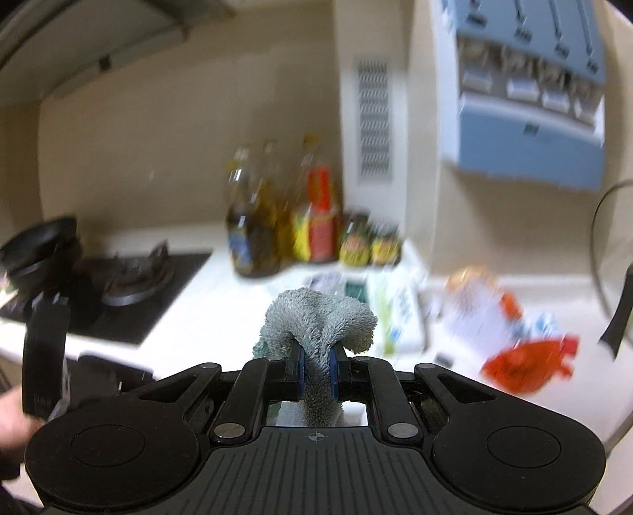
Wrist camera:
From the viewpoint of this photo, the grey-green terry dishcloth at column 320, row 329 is 136 mm away.
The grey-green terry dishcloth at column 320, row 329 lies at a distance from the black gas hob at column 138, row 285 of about 625 mm.
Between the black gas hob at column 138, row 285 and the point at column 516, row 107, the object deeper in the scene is the black gas hob at column 138, row 285.
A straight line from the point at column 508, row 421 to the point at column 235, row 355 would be 428 mm long.
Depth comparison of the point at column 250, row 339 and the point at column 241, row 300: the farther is the point at column 241, row 300.
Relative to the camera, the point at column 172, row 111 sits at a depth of 699 mm.
